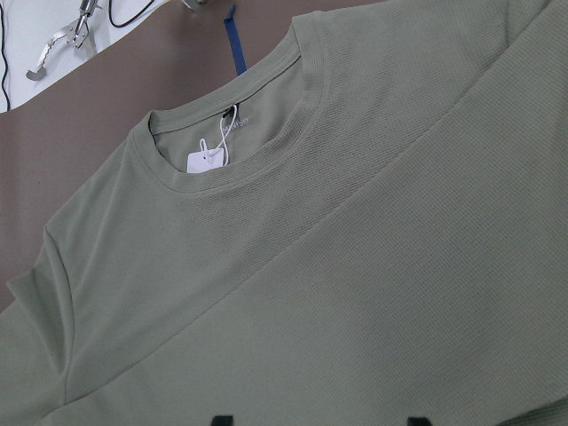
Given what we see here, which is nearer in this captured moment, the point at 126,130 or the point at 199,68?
the point at 199,68

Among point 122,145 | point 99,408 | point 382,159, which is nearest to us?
point 382,159

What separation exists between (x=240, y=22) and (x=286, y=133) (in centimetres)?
13.1

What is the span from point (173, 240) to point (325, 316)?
156 millimetres

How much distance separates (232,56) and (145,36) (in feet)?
0.391

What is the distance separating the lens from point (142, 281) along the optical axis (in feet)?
1.226

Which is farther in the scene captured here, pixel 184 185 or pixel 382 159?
pixel 184 185

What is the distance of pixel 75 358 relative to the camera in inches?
15.15

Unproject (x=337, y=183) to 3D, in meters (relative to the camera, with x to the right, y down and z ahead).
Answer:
(0.040, -0.022, 0.312)

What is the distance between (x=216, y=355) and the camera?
32.5 cm

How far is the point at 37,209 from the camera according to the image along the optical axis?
1.510 ft

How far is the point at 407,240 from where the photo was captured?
279 millimetres

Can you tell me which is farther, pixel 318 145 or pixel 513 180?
pixel 318 145

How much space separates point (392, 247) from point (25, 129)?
463 millimetres

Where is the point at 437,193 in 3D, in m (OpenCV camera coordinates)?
(0.103, -0.013, 0.277)

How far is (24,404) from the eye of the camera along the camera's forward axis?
40.7 cm

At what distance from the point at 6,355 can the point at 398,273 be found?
1.387 feet

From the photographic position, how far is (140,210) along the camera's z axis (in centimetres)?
39.1

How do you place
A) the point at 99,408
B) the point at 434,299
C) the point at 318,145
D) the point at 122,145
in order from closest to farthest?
the point at 434,299 → the point at 318,145 → the point at 99,408 → the point at 122,145

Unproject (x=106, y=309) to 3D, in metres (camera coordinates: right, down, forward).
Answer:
(-0.167, 0.092, 0.386)

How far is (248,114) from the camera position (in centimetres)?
36.0

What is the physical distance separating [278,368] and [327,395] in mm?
40

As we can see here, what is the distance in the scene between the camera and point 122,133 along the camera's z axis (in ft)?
1.388
